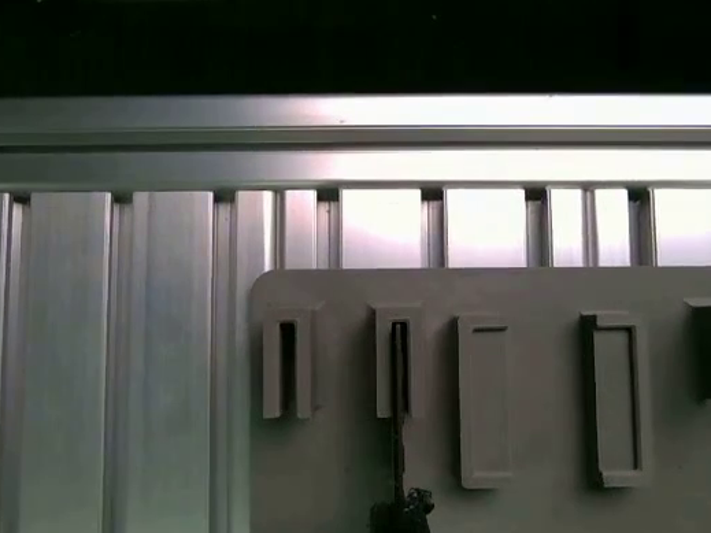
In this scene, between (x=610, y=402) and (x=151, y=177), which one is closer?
(x=610, y=402)

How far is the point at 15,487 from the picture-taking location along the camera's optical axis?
195 mm

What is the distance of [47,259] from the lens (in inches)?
7.95

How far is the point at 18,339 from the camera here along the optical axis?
0.657 ft

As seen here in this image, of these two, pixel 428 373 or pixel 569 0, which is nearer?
pixel 428 373

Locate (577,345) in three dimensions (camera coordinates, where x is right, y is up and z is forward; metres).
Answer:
(0.080, -0.029, 0.195)

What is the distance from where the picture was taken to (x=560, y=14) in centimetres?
86.0

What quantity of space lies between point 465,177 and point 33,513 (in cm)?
20.3

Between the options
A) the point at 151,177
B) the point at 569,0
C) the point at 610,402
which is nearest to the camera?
the point at 610,402

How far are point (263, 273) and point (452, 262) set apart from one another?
7.0cm

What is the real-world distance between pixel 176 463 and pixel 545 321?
0.474 ft

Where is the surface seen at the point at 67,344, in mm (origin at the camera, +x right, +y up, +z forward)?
(-107, -29, 199)

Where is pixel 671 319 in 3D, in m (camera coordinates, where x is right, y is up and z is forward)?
(0.116, -0.020, 0.197)

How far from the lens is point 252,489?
0.628 feet

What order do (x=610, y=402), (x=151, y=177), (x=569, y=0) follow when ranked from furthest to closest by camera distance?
(x=569, y=0), (x=151, y=177), (x=610, y=402)

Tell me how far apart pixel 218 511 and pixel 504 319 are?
124mm

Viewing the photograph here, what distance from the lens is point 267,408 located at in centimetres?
17.0

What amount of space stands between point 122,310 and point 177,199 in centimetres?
4.6

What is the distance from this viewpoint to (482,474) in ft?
0.592

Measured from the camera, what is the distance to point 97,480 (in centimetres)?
19.5

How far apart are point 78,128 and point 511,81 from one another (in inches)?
28.22

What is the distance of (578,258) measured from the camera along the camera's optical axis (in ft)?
0.673

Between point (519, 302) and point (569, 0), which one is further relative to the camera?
point (569, 0)
